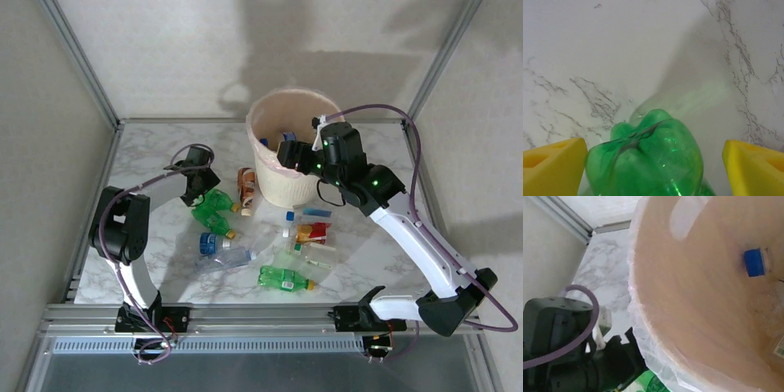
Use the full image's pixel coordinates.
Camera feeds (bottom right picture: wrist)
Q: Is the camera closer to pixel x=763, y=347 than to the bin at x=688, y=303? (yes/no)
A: No.
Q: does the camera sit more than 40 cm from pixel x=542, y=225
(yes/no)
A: Yes.
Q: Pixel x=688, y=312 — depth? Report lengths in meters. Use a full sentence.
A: Pixel x=688, y=312 is at a depth of 0.246 m.
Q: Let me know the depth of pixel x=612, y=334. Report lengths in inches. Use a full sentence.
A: The distance between the lens and pixel x=612, y=334 is 25.0 in.
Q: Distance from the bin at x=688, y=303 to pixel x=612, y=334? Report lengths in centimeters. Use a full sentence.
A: Between pixel x=612, y=334 and the bin at x=688, y=303, the distance is 40.3 cm.
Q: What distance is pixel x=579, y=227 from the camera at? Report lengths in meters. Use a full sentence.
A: The camera is separated from pixel x=579, y=227 by 0.906 m.
